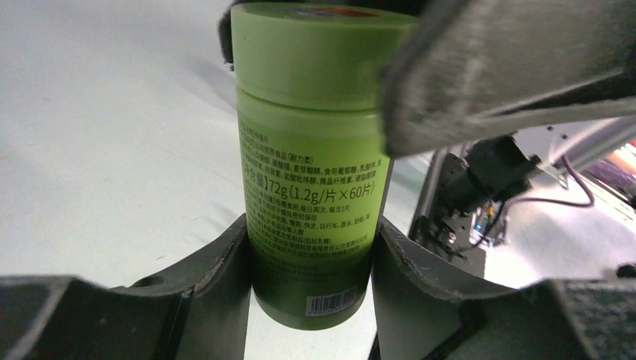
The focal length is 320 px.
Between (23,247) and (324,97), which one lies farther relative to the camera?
(23,247)

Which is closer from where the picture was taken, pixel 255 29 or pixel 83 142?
pixel 255 29

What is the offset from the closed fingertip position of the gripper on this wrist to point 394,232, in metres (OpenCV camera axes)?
(0.028, 0.000, -0.033)

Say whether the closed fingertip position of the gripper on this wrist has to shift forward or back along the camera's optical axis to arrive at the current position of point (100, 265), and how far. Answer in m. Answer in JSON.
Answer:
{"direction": "forward", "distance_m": 0.152}

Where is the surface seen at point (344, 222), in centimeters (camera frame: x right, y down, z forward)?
(0.7, 1.3, 9.7)

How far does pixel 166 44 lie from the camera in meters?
0.487

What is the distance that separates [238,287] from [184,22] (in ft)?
1.814

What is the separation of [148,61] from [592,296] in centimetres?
53.7

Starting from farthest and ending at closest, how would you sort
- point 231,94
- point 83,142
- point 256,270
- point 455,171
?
point 455,171, point 231,94, point 83,142, point 256,270

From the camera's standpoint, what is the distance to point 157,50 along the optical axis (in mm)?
474

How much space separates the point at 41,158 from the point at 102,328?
0.390 metres

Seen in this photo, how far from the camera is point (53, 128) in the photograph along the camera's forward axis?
355 mm

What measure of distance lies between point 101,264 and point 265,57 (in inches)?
12.62

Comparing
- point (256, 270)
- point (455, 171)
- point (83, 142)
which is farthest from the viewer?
point (455, 171)

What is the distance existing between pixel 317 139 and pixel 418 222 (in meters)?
0.431

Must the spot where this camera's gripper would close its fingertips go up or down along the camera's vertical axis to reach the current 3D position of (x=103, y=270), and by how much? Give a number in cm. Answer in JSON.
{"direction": "down", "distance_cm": 6.6}

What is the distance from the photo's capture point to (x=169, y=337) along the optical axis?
61 mm

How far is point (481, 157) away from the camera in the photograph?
0.442m

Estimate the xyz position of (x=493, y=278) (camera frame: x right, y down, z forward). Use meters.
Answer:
(0.258, 0.147, 0.478)

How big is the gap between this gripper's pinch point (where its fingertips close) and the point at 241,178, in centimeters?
28.0

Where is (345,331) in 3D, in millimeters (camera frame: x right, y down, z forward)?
(28, 168, 356)

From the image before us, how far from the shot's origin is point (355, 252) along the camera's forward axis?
4.21 inches

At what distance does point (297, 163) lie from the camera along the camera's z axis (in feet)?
0.279

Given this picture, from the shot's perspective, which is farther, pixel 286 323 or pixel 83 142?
pixel 83 142

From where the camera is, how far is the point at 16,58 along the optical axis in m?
0.384

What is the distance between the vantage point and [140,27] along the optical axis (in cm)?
48.7

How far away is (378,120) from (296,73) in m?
0.025
